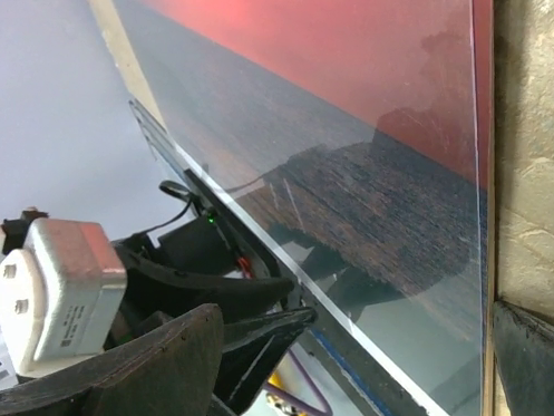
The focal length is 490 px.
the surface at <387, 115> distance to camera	5.8 in
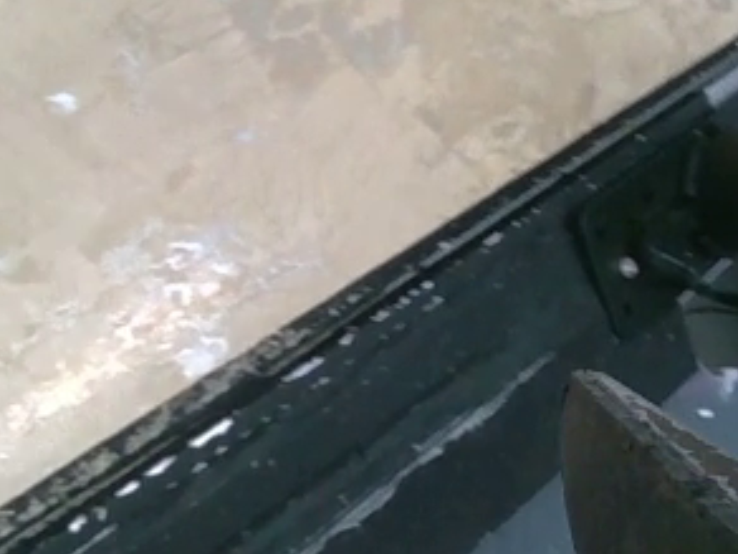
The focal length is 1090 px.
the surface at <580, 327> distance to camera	20.2 in
